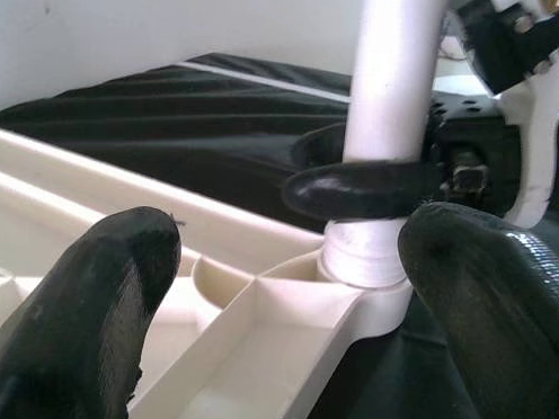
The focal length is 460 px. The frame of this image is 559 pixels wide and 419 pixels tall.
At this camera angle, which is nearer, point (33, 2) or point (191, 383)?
point (191, 383)

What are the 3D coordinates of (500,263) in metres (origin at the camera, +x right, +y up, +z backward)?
(0.034, -0.008, -0.071)

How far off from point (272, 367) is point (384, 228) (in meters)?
0.08

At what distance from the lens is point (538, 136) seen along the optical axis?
189 mm

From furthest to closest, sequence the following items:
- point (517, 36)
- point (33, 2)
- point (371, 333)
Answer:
point (33, 2), point (371, 333), point (517, 36)

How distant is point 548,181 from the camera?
195 mm

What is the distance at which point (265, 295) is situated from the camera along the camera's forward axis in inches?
9.27

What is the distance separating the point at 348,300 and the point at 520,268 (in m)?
0.17

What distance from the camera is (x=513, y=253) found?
2.83 inches

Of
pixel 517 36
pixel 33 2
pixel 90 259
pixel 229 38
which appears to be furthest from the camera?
pixel 229 38

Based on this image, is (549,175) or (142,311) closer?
(142,311)

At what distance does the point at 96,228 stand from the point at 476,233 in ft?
0.22

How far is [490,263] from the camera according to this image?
73 millimetres

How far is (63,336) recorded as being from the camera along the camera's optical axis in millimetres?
57

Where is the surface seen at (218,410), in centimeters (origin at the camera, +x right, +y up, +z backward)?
(-2.6, -8.6, -19.4)

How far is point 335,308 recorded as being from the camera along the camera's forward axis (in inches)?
9.08

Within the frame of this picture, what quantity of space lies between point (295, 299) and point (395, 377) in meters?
0.06

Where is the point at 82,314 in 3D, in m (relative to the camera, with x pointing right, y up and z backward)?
(-0.027, -0.014, -0.060)

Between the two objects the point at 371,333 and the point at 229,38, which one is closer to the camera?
the point at 371,333

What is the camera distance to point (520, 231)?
78 mm

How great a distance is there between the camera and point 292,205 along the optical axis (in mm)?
208

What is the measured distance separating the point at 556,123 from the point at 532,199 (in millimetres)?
33

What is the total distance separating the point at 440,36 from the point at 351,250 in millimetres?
102
